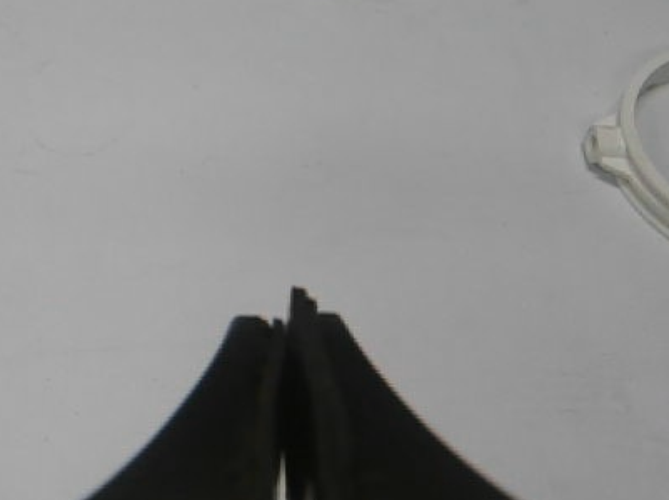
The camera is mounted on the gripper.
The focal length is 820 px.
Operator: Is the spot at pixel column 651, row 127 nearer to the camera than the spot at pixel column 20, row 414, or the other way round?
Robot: The spot at pixel column 20, row 414.
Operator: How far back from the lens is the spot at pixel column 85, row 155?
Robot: Around 36.1 cm.
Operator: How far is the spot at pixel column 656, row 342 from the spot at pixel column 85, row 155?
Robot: Around 25.6 cm.
